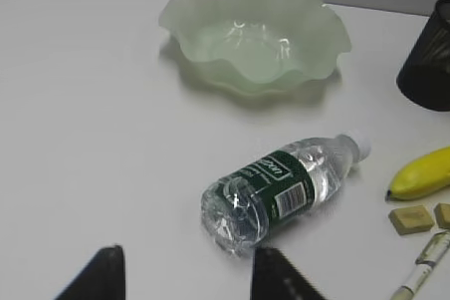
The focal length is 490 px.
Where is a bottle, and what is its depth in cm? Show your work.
Position in the image: (289, 182)
Edges: (266, 156), (306, 211)
Apparent size = sqrt((306 - 266)^2 + (211 - 156)^2) = 68 px
Real size ≈ 5.6 cm
Depth = focal length * real size / apparent size = 490 * 5.6 / 68 = 40.4 cm
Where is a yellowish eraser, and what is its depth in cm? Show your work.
Position in the image: (408, 220)
Edges: (392, 222), (430, 217)
Apparent size = sqrt((430 - 392)^2 + (222 - 217)^2) = 38 px
Real size ≈ 3.3 cm
Depth = focal length * real size / apparent size = 490 * 3.3 / 38 = 42.6 cm
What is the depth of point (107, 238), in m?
0.403
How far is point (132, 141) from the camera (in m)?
0.482
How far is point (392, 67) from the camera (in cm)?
61.6
